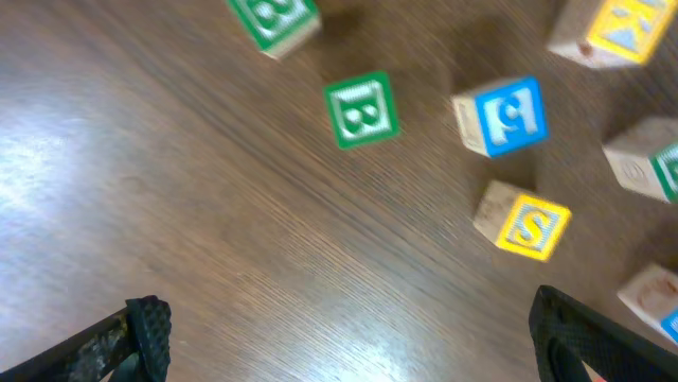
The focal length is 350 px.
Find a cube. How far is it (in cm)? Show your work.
Pixel: (521, 222)
Edge pixels: (509, 250), (532, 194)
Size in pixels = sqrt((532 - 509)^2 + (250 - 194)^2) = 61 px
Real size: about 3.1 cm
Depth = focal length * real size / size in pixels = 350 * 3.1 / 61 = 17.8 cm
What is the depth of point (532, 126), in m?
0.163
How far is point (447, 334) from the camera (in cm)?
23.1
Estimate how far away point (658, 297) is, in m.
0.204
